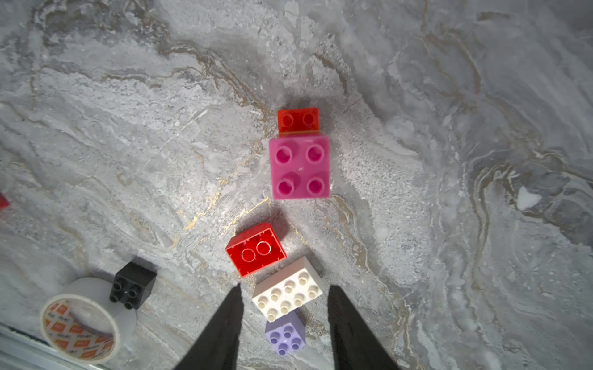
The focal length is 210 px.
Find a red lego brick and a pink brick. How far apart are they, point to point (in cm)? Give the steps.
Red lego brick: pixel (254, 249), depth ≈ 19.0 cm
Pink brick: pixel (299, 154), depth ≈ 10.7 cm
Offset in the image plane ≈ 8.0 cm
Depth offset = 19.0 - 10.7 = 8.3 cm
Straight-line distance = sqrt(offset in the image plane^2 + depth offset^2) = sqrt(8.0^2 + 8.3^2) = 11.5 cm
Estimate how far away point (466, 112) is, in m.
0.173
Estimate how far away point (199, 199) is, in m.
0.202
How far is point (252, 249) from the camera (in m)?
0.189
